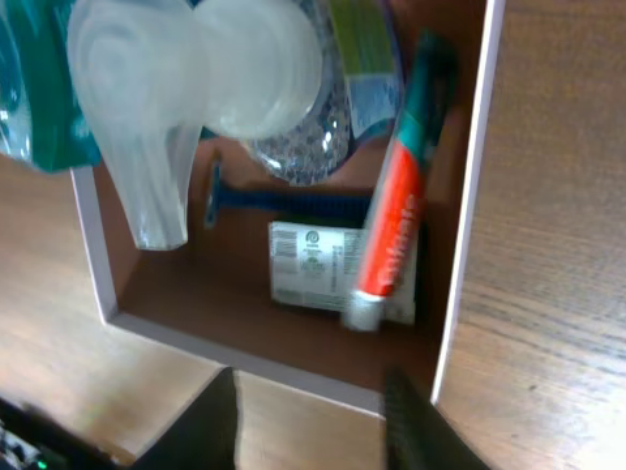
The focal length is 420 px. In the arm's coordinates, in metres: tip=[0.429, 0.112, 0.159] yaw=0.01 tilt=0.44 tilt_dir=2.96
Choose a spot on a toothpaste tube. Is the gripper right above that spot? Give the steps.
Toothpaste tube: at (394, 217)
Where the gripper would land: (412, 225)
Offset right in the image ≈ -0.009 m
Offset up in the image ≈ 0.004 m
Image right, in the arm's axes = (cos(yaw), sin(yaw)) = (cos(0.01), sin(0.01)) = (1.000, 0.010)
Image up, in the arm's axes = (-sin(yaw), cos(yaw)) = (-0.010, 1.000)
Move = offset right × image right + offset up × image up = -0.009 × (1.000, 0.010) + 0.004 × (-0.010, 1.000) = (-0.009, 0.004) m
Target = tip + move = (0.429, 0.112) + (-0.009, 0.004) = (0.420, 0.116) m
Length of the move = √((-0.009)² + 0.004²) = 0.010 m
Lined up (within 0.02 m)? 0.010 < 0.02, so yes
